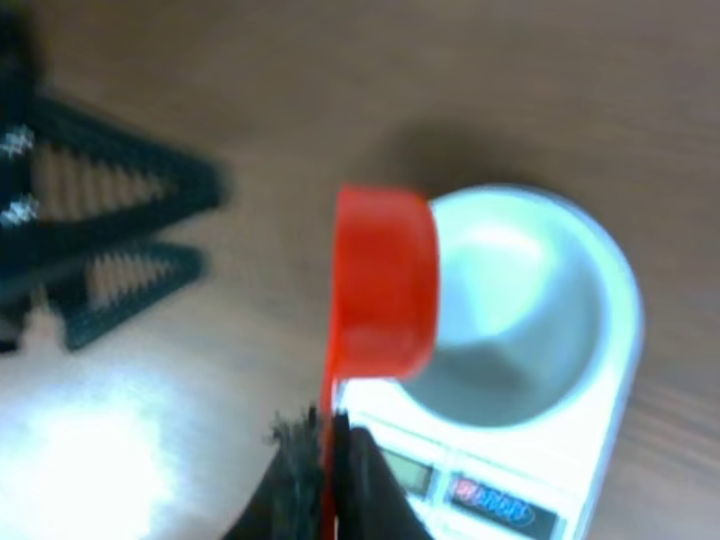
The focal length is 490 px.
Question: Estimate the real-world distance between the spot at (x=549, y=443) and the spot at (x=282, y=390). Measure in centimetres. Leave out the unit.
Answer: 18.5

Question: Estimate the real-world distance between the spot at (x=566, y=518) and the spot at (x=479, y=215). Measure in centimetres. Leave out the unit.
Answer: 17.9

Question: Estimate the real-world distance between the spot at (x=521, y=303) and the spot at (x=507, y=161). Measure in centimetres. Leave out the unit.
Answer: 10.7

Question: Let me know the depth of the spot at (x=549, y=443). Measure in centimetres. Leave out the unit.
Answer: 28.4

